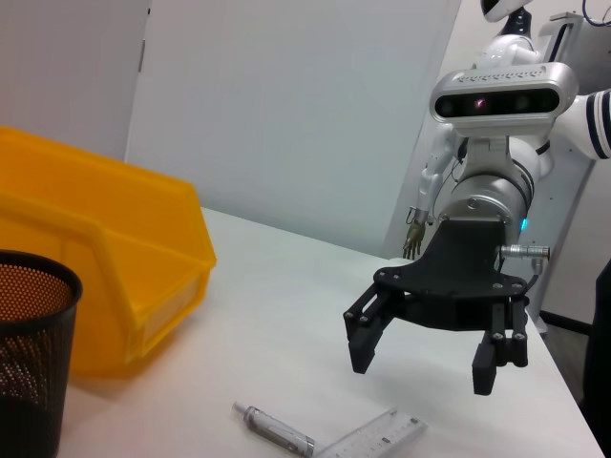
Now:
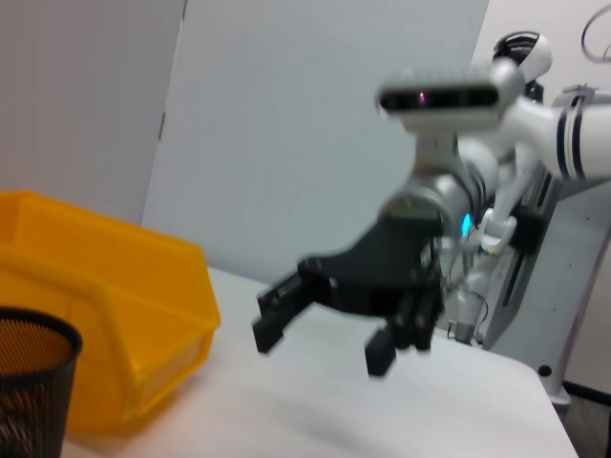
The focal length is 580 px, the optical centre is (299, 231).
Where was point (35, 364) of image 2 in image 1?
[33, 309]
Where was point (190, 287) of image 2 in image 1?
[184, 227]
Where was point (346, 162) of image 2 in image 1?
[336, 96]
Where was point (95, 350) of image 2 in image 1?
[93, 293]
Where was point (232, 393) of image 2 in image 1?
[230, 332]
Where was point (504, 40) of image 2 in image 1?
out of view
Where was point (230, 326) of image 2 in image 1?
[223, 265]
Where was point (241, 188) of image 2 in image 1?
[227, 123]
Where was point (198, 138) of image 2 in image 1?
[181, 70]
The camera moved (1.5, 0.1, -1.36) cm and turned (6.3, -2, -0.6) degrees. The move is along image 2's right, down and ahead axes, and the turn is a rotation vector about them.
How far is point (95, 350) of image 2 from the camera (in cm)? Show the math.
Match in image 1: (93, 293)
Lens distortion: small
Without the rotation = (93, 293) rotated by (-6.3, 2, 0.6) degrees = (111, 355)
Disparity in x = 111 − 95 = 16 px
Pixels from centre = 111 − 299 = -188 px
Depth = (focal length × move right − pixels from centre × move ahead) ÷ disparity = (580 × 1.5 − (-188) × (-1.36)) ÷ 16 = (870 − 255.68) ÷ 16 = 614.32 ÷ 16 = 38.4 cm
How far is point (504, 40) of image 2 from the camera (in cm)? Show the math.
Match in image 1: out of view, so can't triangulate
Depth ≈ 196.1 cm
